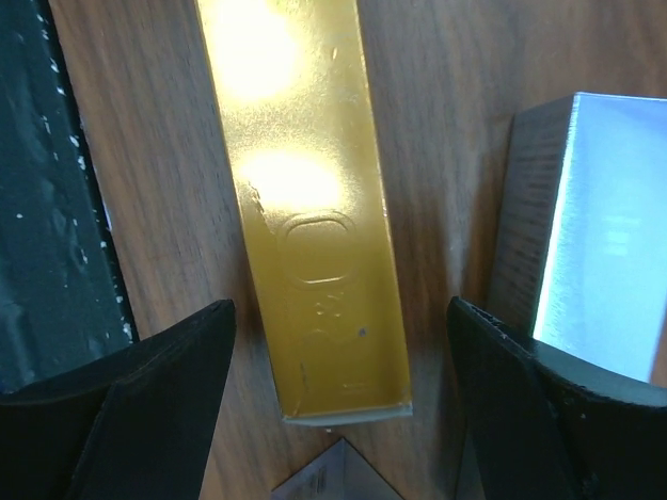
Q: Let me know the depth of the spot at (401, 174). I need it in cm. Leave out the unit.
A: 15.6
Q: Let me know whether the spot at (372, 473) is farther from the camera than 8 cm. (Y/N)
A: Y
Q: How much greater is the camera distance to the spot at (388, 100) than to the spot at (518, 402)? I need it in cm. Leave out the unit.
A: 6.4
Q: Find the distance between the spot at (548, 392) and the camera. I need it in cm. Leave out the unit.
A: 7.5
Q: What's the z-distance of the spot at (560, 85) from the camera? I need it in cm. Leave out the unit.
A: 14.8
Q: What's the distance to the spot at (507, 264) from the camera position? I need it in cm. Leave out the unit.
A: 14.5
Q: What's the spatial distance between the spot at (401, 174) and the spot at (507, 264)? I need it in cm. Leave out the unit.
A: 5.0
